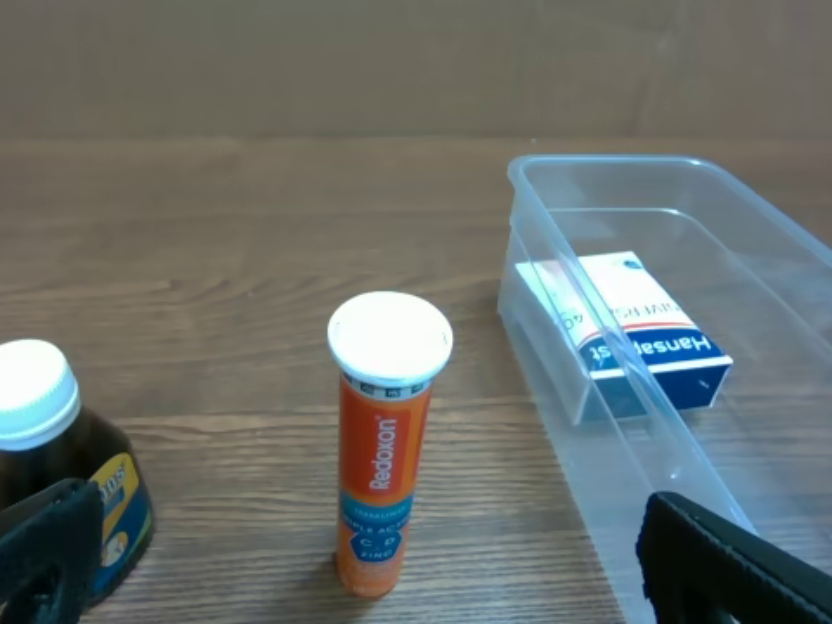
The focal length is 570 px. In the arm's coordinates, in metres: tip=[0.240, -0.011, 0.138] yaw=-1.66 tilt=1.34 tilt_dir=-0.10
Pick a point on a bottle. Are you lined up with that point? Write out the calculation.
Bottle: pixel (47, 460)
Going straight down, the gripper lands: below the image
Offset right in the image ≈ -0.098 m
Offset up in the image ≈ 0.054 m
Image right, in the arm's axes = (cos(yaw), sin(yaw)) = (cos(-1.66), sin(-1.66)) = (-0.089, -0.996)
Image up, in the arm's axes = (-sin(yaw), cos(yaw)) = (0.996, -0.089)
Move = offset right × image right + offset up × image up = -0.098 × (-0.089, -0.996) + 0.054 × (0.996, -0.089) = (0.063, 0.093) m
Target = tip + move = (0.240, -0.011) + (0.063, 0.093) = (0.303, 0.082) m
Distance to move = √(0.063² + 0.093²) = 0.112 m
Lined up (within 0.02 m)? 0.112 ≥ 0.02, so no
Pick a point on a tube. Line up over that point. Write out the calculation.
Tube: pixel (385, 441)
Going straight down, the gripper lands: below the image
Offset right in the image ≈ 0.007 m
Offset up in the image ≈ 0.045 m
Image right, in the arm's axes = (cos(yaw), sin(yaw)) = (cos(-1.66), sin(-1.66)) = (-0.089, -0.996)
Image up, in the arm's axes = (-sin(yaw), cos(yaw)) = (0.996, -0.089)
Move = offset right × image right + offset up × image up = 0.007 × (-0.089, -0.996) + 0.045 × (0.996, -0.089) = (0.044, -0.011) m
Target = tip + move = (0.240, -0.011) + (0.044, -0.011) = (0.284, -0.022) m
Distance to move = √(0.044² + (-0.011)²) = 0.045 m
Already lined up (within 0.02 m)? 0.045 ≥ 0.02, so no
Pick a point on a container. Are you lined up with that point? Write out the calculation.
Container: pixel (784, 375)
Going straight down, the gripper lands: below the image
Offset right in the image ≈ 0.223 m
Offset up in the image ≈ 0.153 m
Image right, in the arm's axes = (cos(yaw), sin(yaw)) = (cos(-1.66), sin(-1.66)) = (-0.089, -0.996)
Image up, in the arm's axes = (-sin(yaw), cos(yaw)) = (0.996, -0.089)
Move = offset right × image right + offset up × image up = 0.223 × (-0.089, -0.996) + 0.153 × (0.996, -0.089) = (0.133, -0.236) m
Target = tip + move = (0.240, -0.011) + (0.133, -0.236) = (0.373, -0.247) m
Distance to move = √(0.133² + (-0.236)²) = 0.271 m
Lined up (within 0.02 m)? 0.271 ≥ 0.02, so no
